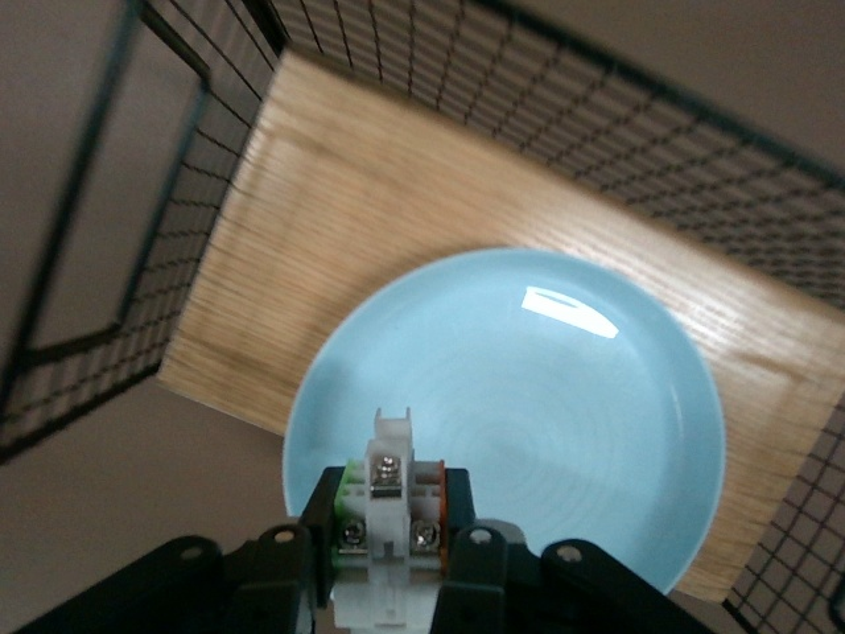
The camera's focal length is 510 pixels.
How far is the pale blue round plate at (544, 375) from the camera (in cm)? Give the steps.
Actual span ≈ 17.6 cm
Opposite edges: (315, 361), (723, 445)
Span in the image = √((723 − 315)² + (445 − 361)²) = 417 px
Distance = focal length × actual span ÷ span in the image = 510 × 17.6 ÷ 417 = 21.5 cm
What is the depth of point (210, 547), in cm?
11.3
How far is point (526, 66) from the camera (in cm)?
14.8
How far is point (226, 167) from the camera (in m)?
0.215
